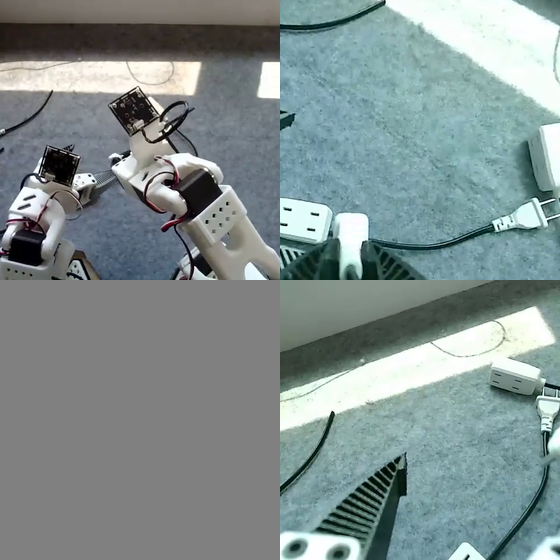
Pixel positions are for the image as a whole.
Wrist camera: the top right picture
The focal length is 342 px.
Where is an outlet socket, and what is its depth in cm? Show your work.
Location: (295, 220)
Edges: (290, 239), (297, 200)
Span in pixels = √((297 − 290)² + (239 − 200)²) = 40 px
True span ≈ 2.9 cm
Depth = focal length × true span / span in pixels = 342 × 2.9 / 40 = 24.8 cm
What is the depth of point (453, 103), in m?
0.303
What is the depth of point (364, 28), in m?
0.326
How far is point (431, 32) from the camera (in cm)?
32.4
